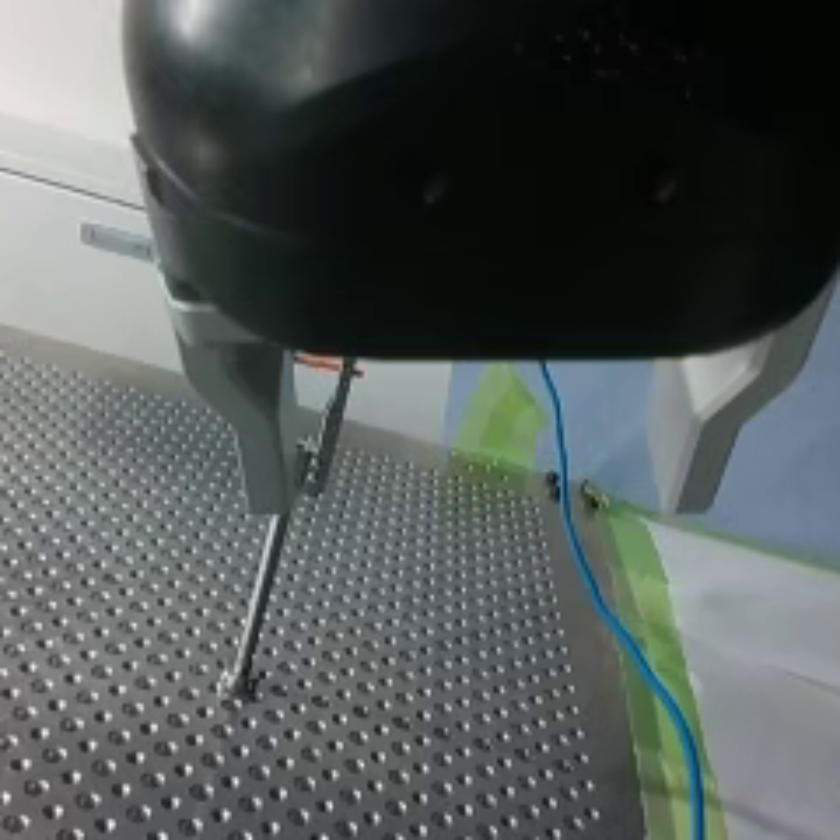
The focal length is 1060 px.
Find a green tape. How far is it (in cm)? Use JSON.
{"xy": [502, 425], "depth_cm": 89.8}
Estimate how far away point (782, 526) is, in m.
1.006
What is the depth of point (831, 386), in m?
1.140
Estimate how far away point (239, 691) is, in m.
0.495
